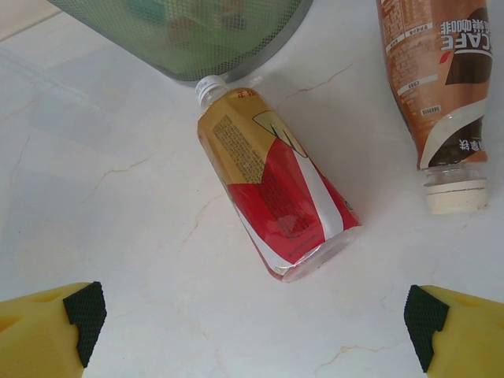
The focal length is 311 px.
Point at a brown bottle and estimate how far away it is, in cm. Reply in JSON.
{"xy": [433, 95], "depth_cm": 18.1}
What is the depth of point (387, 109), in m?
0.237
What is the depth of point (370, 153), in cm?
23.7
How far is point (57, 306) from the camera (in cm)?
7.5
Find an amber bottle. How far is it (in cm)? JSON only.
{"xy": [276, 197], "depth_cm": 19.4}
